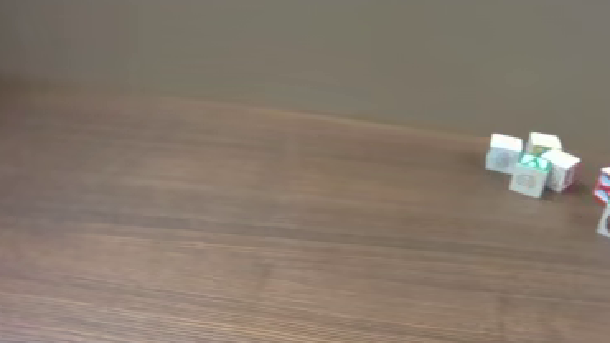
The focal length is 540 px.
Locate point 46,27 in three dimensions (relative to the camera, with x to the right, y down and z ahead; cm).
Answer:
(-29.2, -16.4, 65.9)

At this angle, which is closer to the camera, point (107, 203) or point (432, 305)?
point (432, 305)

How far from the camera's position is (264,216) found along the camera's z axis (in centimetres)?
43.9

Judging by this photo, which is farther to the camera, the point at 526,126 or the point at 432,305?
the point at 526,126

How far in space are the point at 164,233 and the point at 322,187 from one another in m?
0.143

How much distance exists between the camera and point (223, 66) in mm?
638

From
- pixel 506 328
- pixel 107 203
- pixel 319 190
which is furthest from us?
pixel 319 190

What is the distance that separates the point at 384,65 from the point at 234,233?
0.924 feet

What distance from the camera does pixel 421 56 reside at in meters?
0.584

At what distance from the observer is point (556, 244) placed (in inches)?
16.65

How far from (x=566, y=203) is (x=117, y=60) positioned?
0.521 m

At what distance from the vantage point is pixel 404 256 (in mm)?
402

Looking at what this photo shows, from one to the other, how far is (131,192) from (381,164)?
0.754 feet

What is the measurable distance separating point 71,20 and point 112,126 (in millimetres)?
163

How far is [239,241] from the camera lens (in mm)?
409

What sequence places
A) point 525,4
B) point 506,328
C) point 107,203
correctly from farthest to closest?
1. point 525,4
2. point 107,203
3. point 506,328

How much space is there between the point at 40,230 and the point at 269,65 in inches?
12.13

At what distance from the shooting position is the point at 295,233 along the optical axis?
16.62 inches

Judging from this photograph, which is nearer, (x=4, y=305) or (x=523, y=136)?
(x=4, y=305)

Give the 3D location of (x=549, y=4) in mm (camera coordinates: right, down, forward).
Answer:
(252, -173, 530)

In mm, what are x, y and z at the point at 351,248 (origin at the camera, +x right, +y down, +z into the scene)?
(37, 59, 408)

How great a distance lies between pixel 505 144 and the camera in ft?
1.701

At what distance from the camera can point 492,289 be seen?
37.1 centimetres
